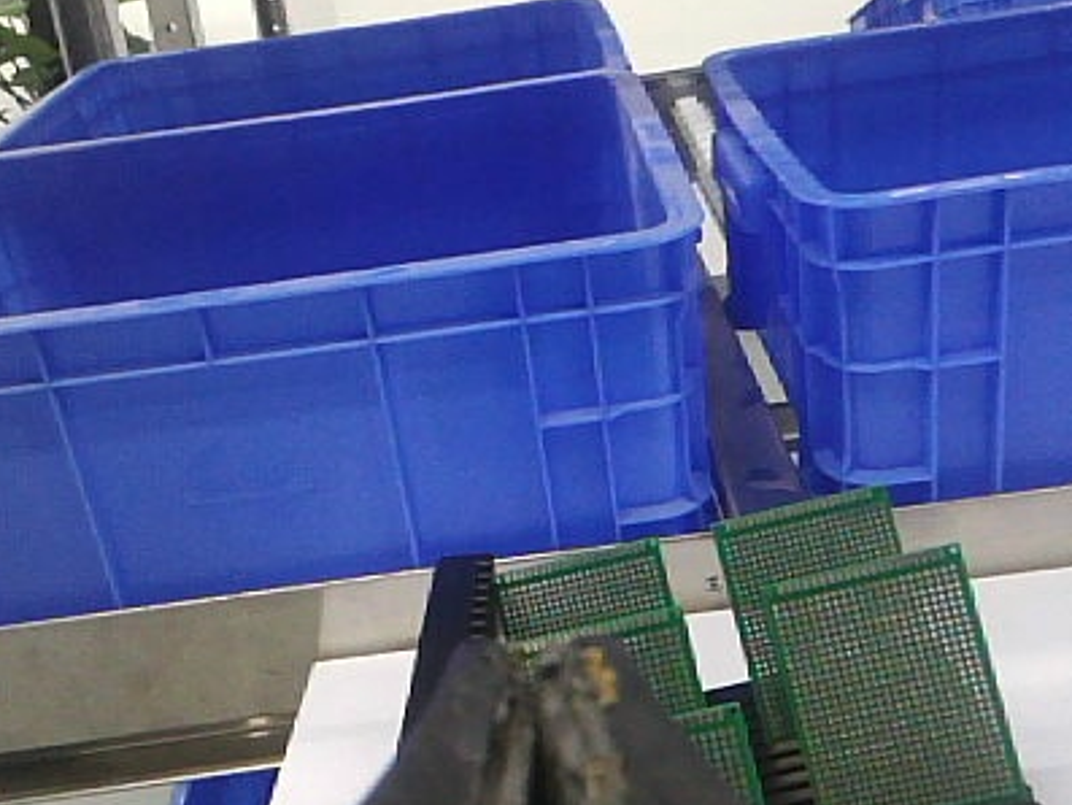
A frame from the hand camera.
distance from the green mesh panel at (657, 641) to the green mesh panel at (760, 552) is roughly 6.7 centimetres
